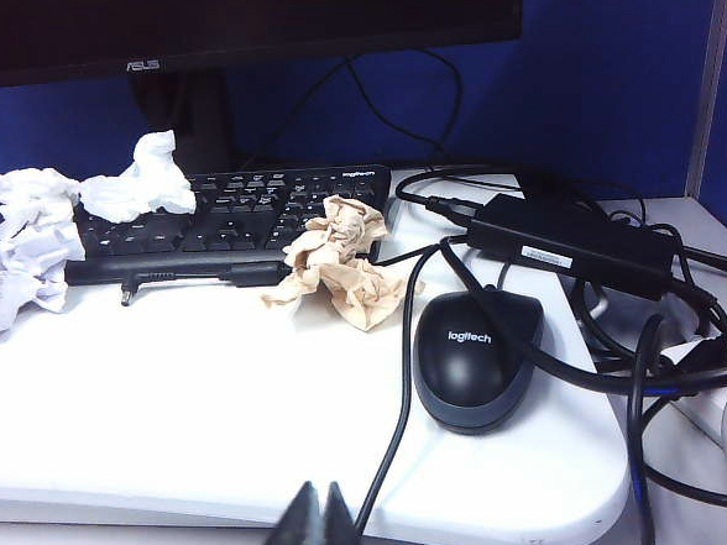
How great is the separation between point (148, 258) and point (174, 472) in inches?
8.19

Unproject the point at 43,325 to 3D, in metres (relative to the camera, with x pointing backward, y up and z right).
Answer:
(-0.381, -0.035, -0.213)

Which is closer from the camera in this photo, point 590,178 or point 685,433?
point 685,433

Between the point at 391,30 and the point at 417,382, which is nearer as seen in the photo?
the point at 417,382

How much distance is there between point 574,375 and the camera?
20.4cm

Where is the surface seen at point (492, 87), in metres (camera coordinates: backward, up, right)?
(-0.580, 0.192, 0.134)

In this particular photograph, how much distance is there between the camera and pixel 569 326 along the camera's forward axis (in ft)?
1.027

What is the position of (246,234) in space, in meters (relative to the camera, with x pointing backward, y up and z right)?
(-0.430, 0.029, -0.089)

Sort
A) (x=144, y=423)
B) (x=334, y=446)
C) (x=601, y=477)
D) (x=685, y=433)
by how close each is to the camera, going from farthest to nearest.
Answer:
(x=685, y=433) > (x=144, y=423) > (x=334, y=446) > (x=601, y=477)

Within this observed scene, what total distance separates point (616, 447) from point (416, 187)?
0.353 m

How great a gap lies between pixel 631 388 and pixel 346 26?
0.362 metres

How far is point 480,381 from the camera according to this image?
0.799 feet

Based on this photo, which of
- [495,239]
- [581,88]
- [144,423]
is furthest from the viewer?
[581,88]

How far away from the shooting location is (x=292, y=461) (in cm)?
24.8

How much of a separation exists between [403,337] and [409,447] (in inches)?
1.88

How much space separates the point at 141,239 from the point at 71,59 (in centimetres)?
16.9

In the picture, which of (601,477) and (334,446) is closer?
(601,477)

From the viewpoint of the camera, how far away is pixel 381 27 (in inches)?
17.04

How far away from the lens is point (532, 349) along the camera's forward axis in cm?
22.7

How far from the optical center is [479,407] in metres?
0.240

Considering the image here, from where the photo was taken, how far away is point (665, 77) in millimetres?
558

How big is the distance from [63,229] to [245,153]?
0.239 meters

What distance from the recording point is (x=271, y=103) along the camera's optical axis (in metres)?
0.608
